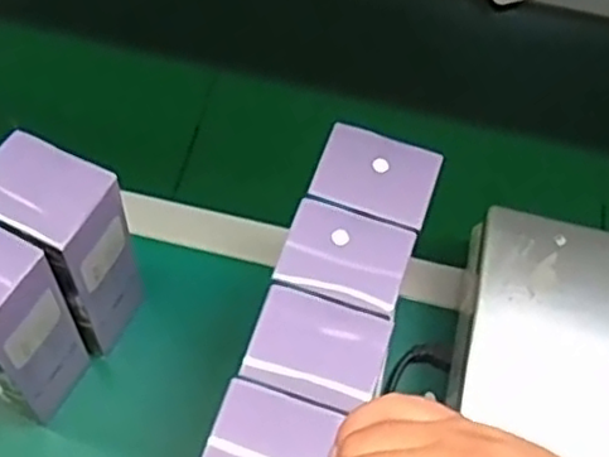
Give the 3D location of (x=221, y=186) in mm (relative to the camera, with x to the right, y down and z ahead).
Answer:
(-78, -39, 768)

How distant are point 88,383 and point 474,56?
0.672 metres

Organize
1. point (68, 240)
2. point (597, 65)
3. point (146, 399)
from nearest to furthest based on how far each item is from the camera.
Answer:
1. point (68, 240)
2. point (146, 399)
3. point (597, 65)

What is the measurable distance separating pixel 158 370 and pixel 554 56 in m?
0.653

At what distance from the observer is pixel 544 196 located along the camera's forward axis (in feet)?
2.637

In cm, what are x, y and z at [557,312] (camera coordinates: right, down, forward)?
(19.1, 6.3, 62.3)

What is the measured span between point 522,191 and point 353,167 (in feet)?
0.996

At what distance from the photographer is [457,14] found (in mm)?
1068

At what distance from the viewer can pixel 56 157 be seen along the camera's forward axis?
54.6 centimetres

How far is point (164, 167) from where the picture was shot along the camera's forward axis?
80.9 cm

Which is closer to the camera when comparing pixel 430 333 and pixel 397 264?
pixel 397 264

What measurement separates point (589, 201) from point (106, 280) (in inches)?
18.13

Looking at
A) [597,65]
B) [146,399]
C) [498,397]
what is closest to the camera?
[498,397]

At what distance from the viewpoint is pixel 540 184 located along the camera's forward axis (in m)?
0.799

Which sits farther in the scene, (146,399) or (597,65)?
(597,65)

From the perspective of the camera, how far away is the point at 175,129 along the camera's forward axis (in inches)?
32.59

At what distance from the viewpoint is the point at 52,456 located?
0.635 m

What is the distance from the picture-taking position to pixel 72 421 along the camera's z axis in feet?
2.130

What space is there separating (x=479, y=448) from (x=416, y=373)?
399 millimetres

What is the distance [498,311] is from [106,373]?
1.043 feet

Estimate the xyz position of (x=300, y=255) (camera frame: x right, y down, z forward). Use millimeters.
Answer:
(-3, 18, 547)

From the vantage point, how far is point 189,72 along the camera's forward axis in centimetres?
85.7

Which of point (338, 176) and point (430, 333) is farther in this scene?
point (430, 333)
